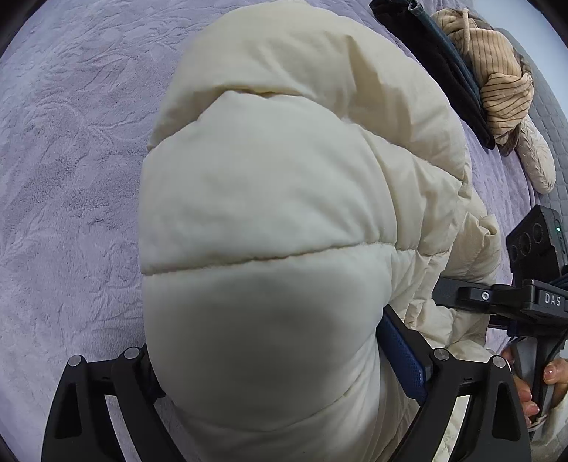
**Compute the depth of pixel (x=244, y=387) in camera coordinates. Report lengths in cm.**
approx. 5.1 centimeters

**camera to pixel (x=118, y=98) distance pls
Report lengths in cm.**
approx. 11.4 centimeters

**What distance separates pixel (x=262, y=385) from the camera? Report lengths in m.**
approx. 0.052 meters

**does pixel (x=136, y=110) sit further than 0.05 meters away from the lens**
yes

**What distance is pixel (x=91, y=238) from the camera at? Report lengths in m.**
approx. 0.100 meters

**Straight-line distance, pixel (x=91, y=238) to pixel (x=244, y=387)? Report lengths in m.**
approx. 0.121 meters

